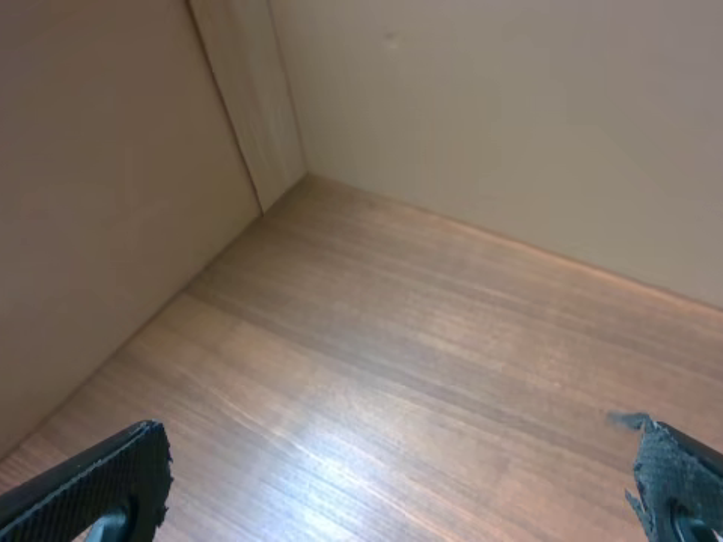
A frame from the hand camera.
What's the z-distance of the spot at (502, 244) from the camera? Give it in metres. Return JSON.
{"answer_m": 0.659}

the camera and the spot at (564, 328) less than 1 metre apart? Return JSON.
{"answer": true}

